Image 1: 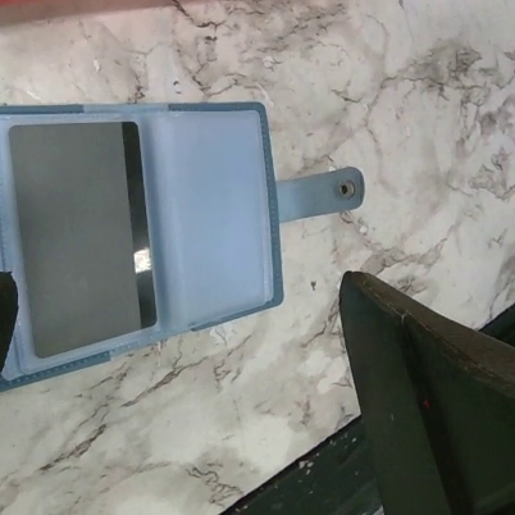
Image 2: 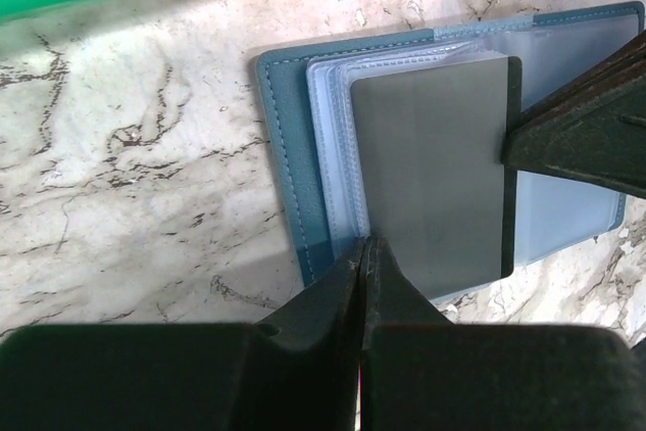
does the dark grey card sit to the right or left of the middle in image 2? Right.
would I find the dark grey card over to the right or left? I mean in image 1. Left.
